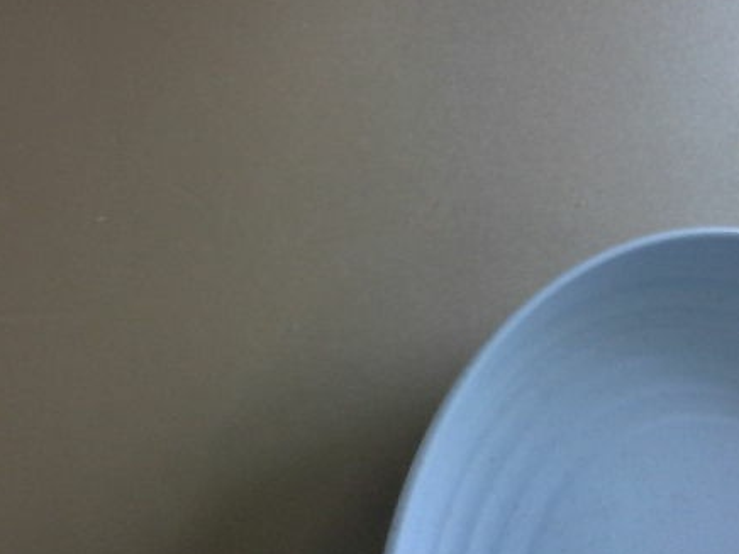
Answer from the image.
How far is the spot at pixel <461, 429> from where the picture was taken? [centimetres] 17.9 centimetres.
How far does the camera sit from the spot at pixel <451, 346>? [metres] 0.230 metres.
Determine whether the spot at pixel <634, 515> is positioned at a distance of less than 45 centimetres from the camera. Yes.
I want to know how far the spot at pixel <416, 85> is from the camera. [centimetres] 24.9 centimetres.
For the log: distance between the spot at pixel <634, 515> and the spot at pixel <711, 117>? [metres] 0.164 metres.
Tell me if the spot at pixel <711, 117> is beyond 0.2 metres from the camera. Yes.
